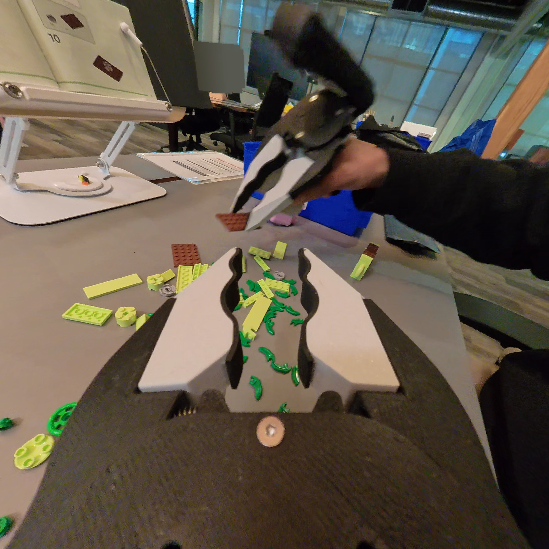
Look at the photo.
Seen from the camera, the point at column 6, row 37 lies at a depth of 8.1 inches.
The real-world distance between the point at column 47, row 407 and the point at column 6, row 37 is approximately 12.5 inches.
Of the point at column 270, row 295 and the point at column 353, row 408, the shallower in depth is the point at column 353, row 408.
